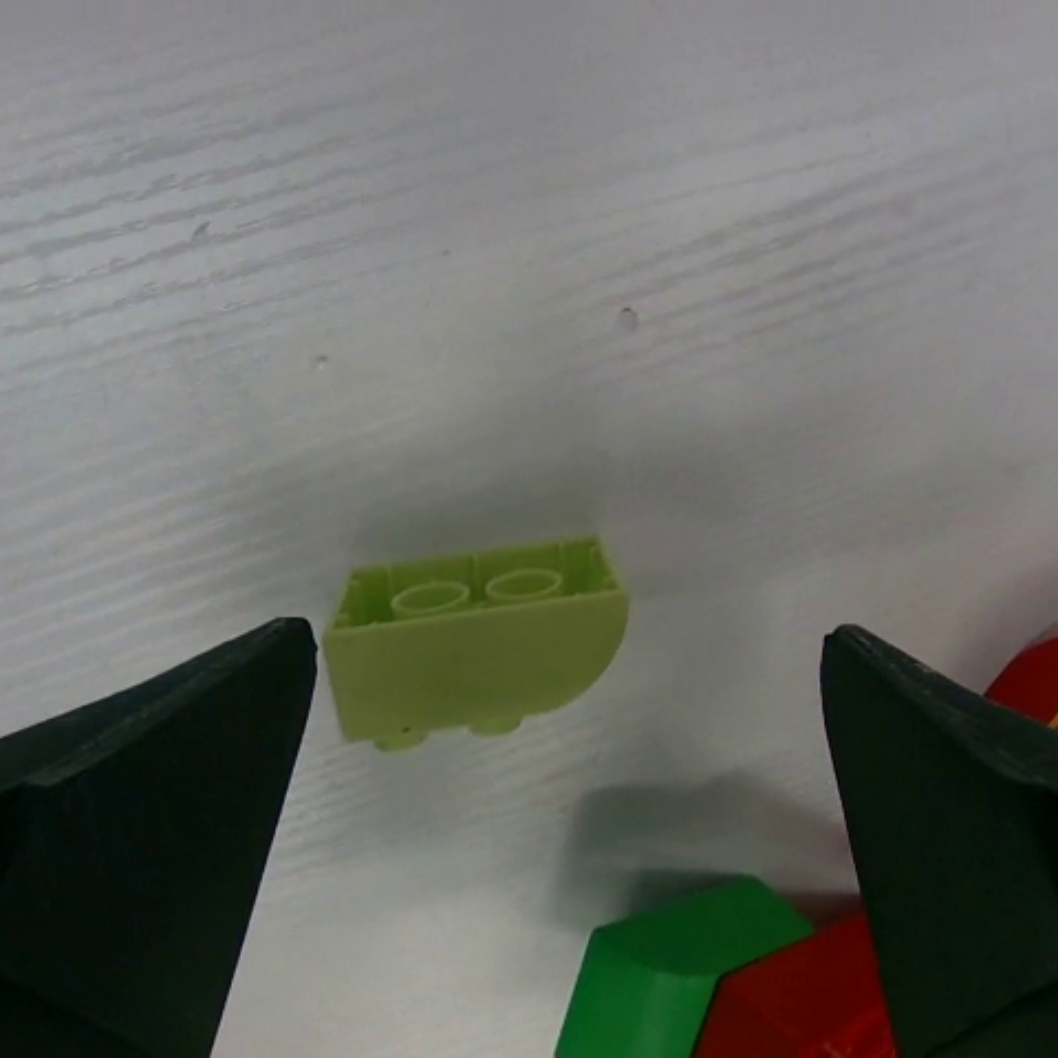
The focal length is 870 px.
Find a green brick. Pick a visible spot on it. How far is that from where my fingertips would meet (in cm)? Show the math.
Where the fingertips would meet: at (561, 640), depth ≈ 14.9 cm
Green brick: at (653, 968), depth ≈ 15.4 cm
Forward = object depth − fingertip depth = 15.4 − 14.9 = 0.5 cm
Right of the fingertips ≈ 1.6 cm
Down from the fingertips ≈ 6.0 cm
Total distance = √(forward² + right² + down²) = √(0.5² + 1.6² + 6.0²) = 6.2 cm
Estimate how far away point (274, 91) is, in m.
0.131
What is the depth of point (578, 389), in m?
0.151
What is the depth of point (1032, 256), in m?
0.155
